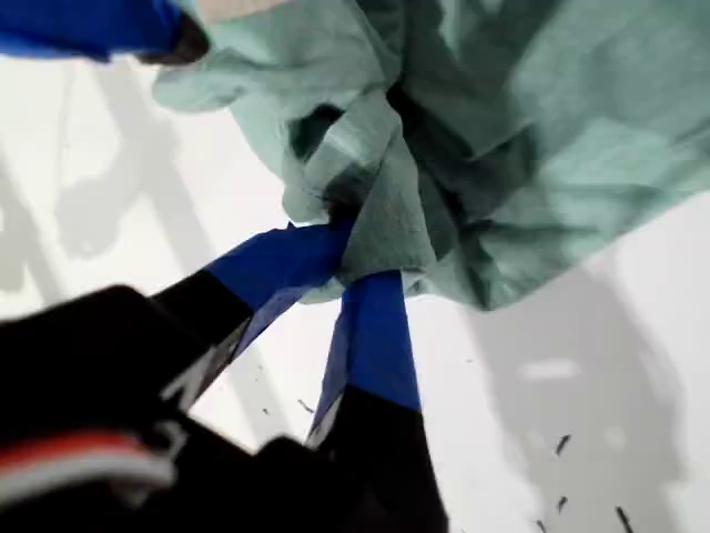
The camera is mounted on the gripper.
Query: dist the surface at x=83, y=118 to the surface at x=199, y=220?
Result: About 94 mm, straight-line.
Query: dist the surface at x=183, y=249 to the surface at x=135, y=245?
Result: About 40 mm, straight-line.
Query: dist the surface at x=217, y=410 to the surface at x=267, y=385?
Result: About 53 mm, straight-line.
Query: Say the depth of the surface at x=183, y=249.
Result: Estimated at 316 mm.
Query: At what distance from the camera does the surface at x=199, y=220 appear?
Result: Around 302 mm.
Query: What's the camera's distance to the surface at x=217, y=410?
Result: It's roughly 355 mm from the lens.
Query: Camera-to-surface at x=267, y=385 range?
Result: Around 324 mm.
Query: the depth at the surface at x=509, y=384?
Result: Somewhere near 247 mm.
